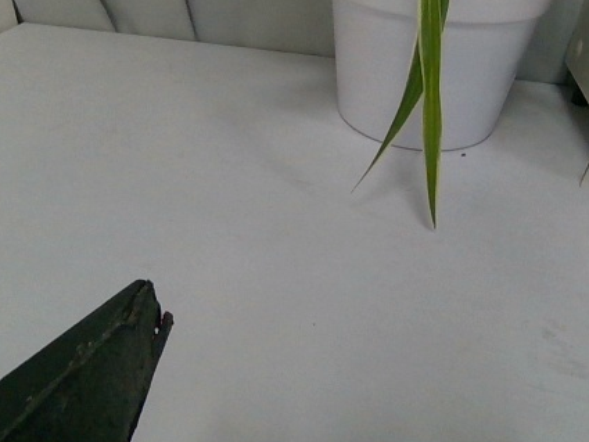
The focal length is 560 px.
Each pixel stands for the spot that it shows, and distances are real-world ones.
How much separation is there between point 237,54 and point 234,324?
40.3 centimetres

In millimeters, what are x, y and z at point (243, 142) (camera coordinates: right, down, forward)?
(-41, -64, 448)

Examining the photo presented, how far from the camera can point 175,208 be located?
37.2 cm

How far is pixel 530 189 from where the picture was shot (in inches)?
15.90

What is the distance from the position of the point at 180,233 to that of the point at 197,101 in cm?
19.5

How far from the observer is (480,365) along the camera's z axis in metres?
0.270

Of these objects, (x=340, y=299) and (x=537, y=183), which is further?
(x=537, y=183)

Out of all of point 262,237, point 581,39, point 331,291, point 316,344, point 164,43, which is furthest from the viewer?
point 164,43

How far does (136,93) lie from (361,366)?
360mm

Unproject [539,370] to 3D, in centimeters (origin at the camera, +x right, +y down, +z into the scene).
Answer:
(12.1, 7.4, 26.8)

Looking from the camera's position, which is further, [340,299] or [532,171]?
[532,171]

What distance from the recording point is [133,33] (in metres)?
0.647

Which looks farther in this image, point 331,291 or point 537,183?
point 537,183

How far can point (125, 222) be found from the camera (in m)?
0.359

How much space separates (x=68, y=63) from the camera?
22.47 inches

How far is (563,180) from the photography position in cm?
41.5

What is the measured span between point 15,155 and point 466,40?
338 millimetres

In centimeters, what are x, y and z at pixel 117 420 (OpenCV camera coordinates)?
(-2.7, 3.0, 8.7)

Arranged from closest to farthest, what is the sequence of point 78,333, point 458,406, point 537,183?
point 78,333, point 458,406, point 537,183

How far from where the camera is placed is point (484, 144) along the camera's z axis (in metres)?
0.459

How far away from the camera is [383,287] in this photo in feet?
1.028

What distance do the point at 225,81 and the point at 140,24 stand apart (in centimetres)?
16.2
